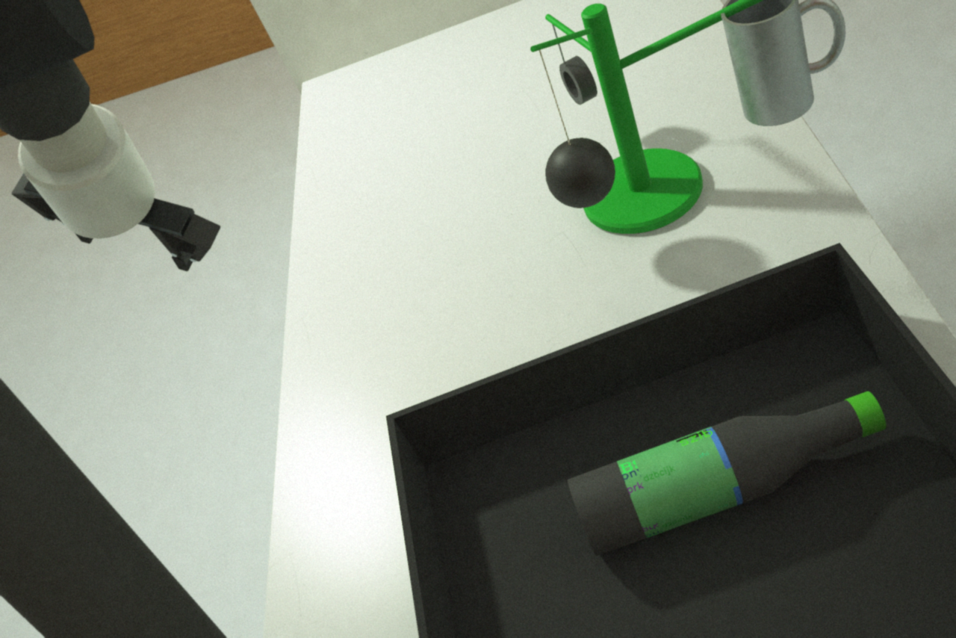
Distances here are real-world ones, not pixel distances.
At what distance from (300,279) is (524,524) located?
470mm

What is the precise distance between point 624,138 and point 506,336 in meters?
0.231

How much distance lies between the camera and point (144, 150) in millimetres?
3404

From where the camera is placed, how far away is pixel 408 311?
0.982 m

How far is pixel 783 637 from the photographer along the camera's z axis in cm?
62.0

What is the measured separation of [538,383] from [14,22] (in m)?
0.477

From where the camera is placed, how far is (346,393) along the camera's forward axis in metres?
0.927

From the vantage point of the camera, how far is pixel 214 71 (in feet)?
12.101

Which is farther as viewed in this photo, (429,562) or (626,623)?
(429,562)

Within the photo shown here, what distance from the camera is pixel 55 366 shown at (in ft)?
8.636

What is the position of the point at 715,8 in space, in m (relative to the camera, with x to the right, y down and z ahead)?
(0.307, -0.402, 1.193)

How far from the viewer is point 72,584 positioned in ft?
1.253

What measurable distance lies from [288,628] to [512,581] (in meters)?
0.194

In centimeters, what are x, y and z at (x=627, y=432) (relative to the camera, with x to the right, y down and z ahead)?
(12.6, 9.6, 77.7)

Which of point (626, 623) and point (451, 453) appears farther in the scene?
point (451, 453)

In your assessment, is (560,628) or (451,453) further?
(451,453)

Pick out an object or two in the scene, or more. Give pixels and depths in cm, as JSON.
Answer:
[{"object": "bottle", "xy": [711, 471], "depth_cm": 66.2}, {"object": "mug", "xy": [777, 57], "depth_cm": 81.5}]

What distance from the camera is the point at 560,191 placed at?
0.863 m
